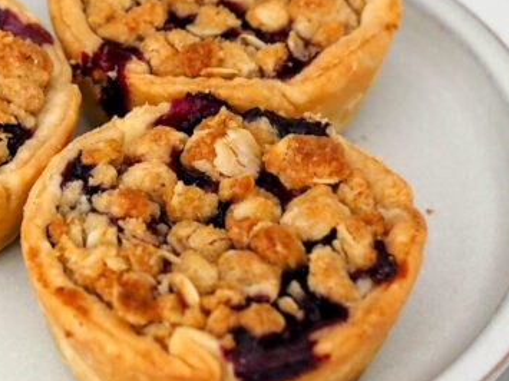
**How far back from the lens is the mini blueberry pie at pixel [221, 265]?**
58 cm

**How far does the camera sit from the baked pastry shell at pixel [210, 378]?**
56 cm

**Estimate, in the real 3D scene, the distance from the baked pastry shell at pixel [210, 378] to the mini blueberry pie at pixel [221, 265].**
3 cm

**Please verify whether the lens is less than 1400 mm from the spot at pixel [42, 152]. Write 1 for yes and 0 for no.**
1

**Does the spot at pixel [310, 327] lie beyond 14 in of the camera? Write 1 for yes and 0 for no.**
1

